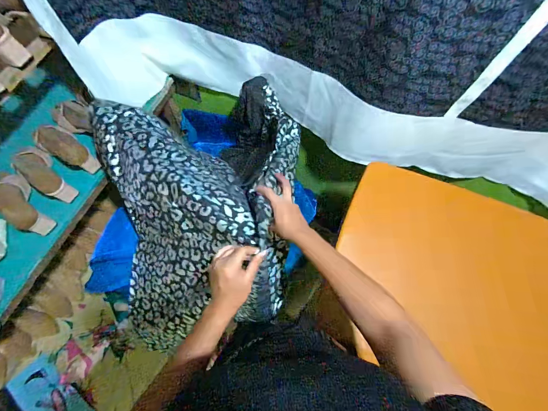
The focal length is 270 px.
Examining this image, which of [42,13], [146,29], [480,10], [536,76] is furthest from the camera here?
[146,29]

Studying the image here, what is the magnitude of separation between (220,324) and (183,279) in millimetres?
256

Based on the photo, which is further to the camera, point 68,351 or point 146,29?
point 68,351

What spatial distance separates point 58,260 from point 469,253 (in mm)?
1656

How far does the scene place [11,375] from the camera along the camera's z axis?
1.068m

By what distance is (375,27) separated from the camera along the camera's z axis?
502 mm

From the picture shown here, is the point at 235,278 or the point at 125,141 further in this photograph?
the point at 125,141

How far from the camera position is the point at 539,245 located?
2.920 feet

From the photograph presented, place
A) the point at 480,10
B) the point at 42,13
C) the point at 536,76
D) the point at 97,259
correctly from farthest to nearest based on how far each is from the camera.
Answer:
the point at 97,259 > the point at 42,13 > the point at 536,76 > the point at 480,10

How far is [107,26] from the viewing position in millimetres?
732

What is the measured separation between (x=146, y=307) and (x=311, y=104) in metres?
0.708

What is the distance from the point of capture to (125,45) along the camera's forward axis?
78.7cm

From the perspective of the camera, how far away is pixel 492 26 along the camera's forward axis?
1.414 ft

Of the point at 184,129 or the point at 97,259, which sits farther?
the point at 184,129

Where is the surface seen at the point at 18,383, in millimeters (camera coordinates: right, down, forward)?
(-1027, 718, 1104)

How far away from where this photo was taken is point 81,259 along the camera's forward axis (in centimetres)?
112.7

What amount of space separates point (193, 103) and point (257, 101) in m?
0.372

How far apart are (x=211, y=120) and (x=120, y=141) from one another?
0.500 m

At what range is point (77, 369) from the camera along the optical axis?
46.49 inches

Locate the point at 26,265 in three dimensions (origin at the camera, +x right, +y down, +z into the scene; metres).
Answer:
(-0.634, 0.154, 0.702)

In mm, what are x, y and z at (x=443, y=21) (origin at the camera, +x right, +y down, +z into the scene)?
(269, -291, 434)

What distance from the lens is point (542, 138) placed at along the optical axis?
25.71 inches

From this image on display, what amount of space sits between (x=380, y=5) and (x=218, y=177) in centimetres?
44.2
